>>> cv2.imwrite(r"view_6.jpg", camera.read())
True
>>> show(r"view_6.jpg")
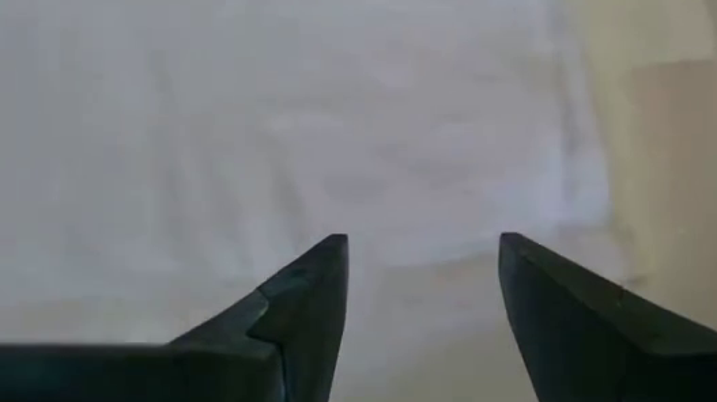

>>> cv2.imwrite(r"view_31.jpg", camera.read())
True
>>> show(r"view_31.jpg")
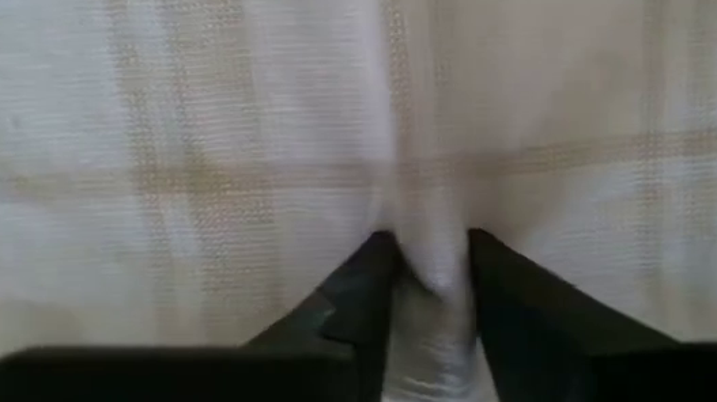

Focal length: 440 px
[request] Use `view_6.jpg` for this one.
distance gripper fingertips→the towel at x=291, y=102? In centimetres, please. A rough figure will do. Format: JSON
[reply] {"answer_cm": 9}
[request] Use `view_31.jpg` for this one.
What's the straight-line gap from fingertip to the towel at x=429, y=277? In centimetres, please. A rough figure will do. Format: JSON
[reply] {"answer_cm": 1}
